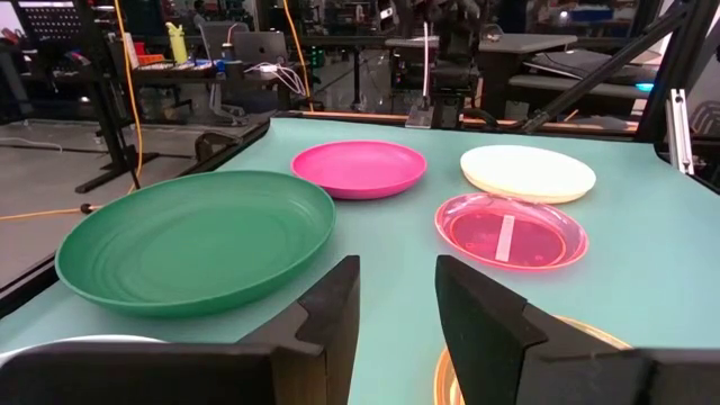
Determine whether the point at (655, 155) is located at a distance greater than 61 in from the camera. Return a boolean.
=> false
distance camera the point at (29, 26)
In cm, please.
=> 213.4 cm
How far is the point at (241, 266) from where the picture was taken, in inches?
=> 14.2 in
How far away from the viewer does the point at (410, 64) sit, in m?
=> 1.284 m
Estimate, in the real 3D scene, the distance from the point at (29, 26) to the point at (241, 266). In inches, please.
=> 109.9 in
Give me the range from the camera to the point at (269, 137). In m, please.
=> 0.718 m
